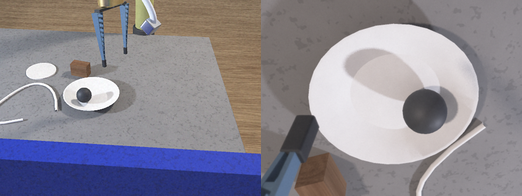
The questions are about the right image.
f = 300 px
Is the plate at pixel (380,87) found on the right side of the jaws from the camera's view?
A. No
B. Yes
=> A
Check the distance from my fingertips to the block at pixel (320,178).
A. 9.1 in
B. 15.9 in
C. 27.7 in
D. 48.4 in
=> A
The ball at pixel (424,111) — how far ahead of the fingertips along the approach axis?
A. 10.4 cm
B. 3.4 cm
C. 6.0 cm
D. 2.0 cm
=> A
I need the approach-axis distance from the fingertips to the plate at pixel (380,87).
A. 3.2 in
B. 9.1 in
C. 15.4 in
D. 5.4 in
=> D
